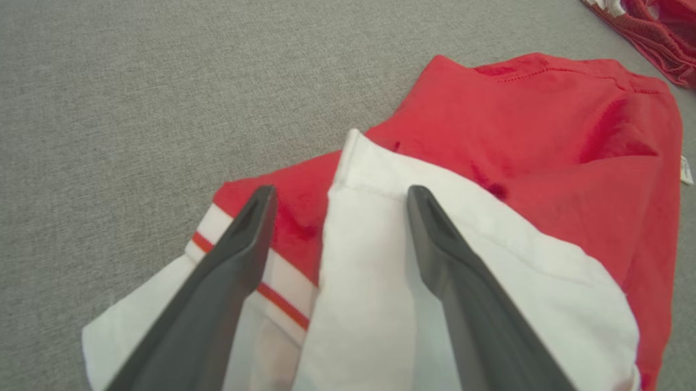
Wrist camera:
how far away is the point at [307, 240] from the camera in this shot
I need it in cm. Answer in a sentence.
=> The distance between the lens and the point at [307, 240] is 12.1 centimetres.
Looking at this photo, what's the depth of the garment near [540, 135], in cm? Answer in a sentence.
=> The garment near [540, 135] appears at a camera distance of 19.3 centimetres.
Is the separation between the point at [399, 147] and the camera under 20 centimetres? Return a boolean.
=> True
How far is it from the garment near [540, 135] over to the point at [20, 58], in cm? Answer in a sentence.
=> From the garment near [540, 135] to the point at [20, 58] it is 30.4 centimetres.
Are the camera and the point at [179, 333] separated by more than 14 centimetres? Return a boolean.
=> False
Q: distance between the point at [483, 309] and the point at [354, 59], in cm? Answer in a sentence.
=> Going straight from the point at [483, 309] to the point at [354, 59] covers 18.8 centimetres.
